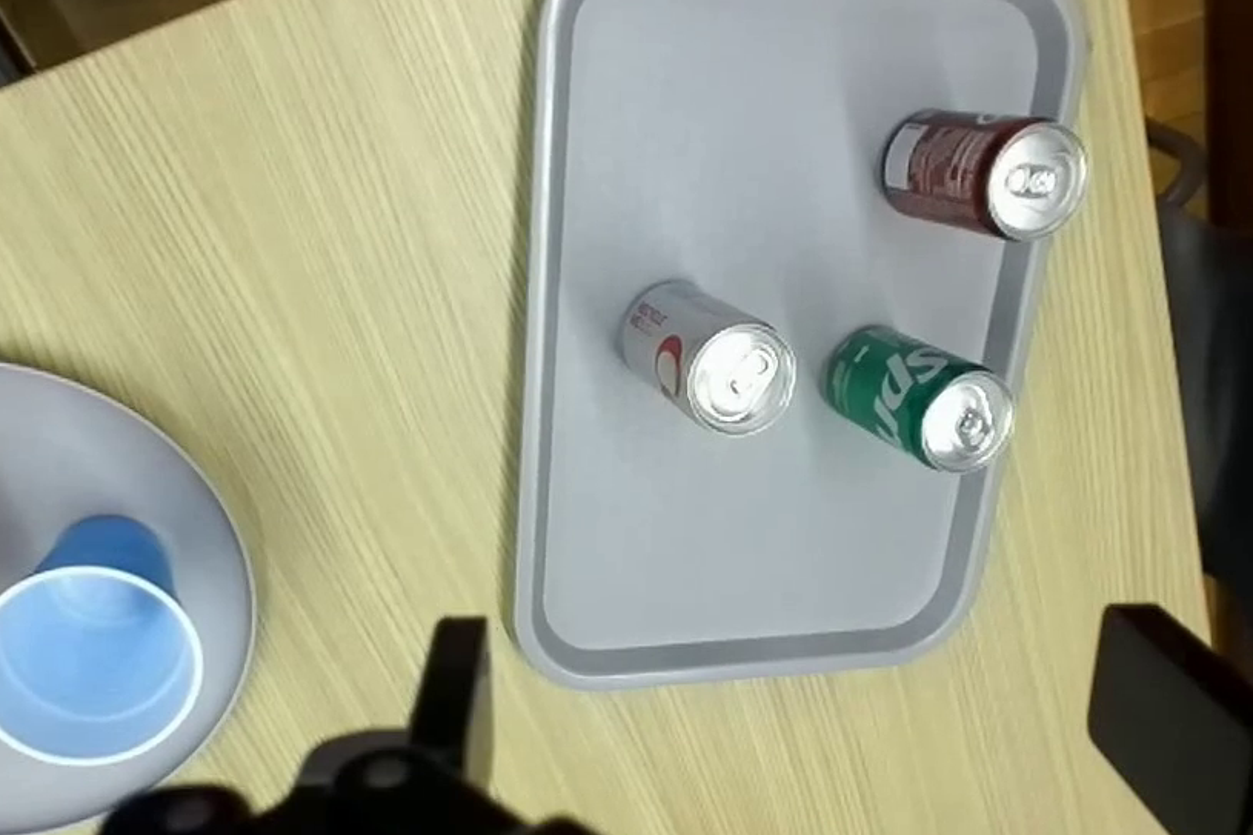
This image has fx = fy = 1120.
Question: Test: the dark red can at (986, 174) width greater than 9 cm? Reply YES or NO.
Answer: NO

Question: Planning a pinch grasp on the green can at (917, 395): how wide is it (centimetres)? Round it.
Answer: 5 cm

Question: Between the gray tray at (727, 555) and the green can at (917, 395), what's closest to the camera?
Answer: the green can

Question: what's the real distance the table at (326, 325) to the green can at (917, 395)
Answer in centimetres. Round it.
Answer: 30 cm

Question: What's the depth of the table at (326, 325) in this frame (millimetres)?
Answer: 569 mm

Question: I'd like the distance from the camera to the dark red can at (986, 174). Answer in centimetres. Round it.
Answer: 52 cm

